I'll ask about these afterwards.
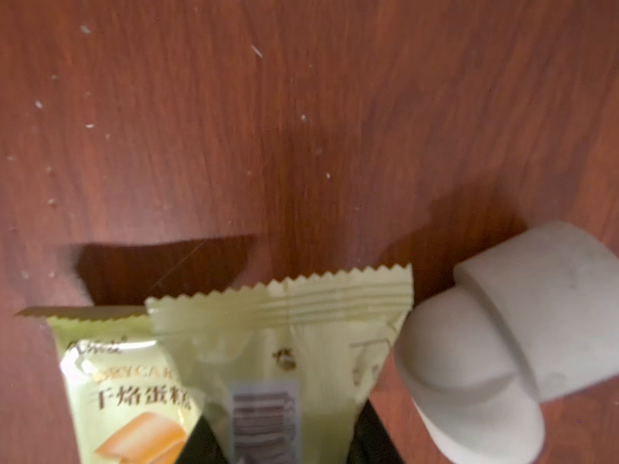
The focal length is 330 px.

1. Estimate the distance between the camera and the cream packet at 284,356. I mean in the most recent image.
2.4 inches
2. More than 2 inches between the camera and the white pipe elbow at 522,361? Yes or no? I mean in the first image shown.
yes
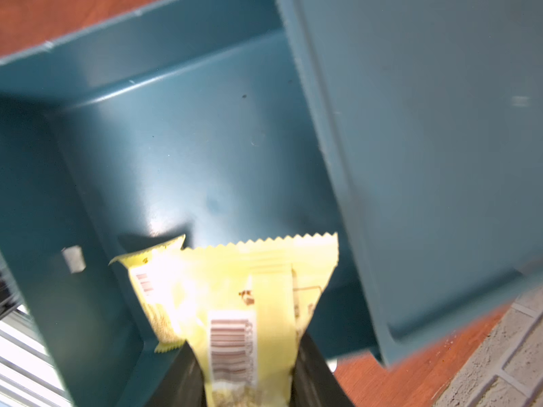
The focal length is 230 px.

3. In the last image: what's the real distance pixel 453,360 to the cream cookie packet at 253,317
21.6 inches
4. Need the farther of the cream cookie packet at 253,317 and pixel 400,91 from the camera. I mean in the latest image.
pixel 400,91
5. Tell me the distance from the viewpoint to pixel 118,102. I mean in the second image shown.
5.8 inches
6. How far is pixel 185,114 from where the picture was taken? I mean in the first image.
3.4 inches
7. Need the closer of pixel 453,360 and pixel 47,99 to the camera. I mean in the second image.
pixel 47,99
